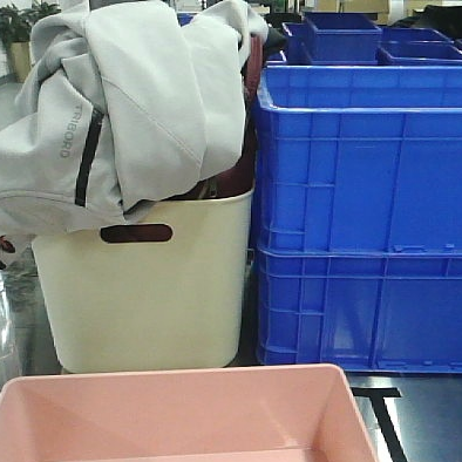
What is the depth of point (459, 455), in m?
0.60
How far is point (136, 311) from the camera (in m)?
0.66
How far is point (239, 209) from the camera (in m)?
0.63
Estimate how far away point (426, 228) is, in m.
0.64
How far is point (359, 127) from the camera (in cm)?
59.1
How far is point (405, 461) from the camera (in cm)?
59.1
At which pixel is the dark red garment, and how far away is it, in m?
(239, 181), 0.641 m
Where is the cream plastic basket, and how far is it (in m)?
(178, 304), 0.663 m
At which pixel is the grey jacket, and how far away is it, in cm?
(123, 107), 48.4 cm
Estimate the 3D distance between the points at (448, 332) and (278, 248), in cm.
23.9
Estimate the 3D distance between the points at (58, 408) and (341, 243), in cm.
34.6
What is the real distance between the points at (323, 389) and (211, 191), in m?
0.23
